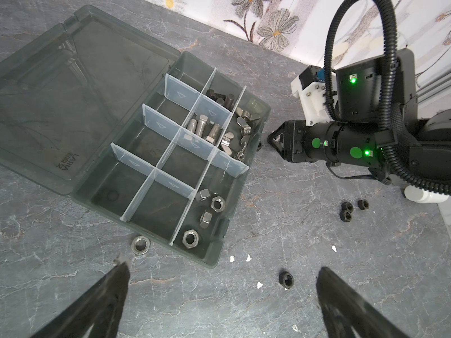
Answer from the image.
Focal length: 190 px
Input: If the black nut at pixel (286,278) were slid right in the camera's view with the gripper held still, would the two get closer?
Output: no
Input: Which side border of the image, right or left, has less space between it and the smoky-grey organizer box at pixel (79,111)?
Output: left
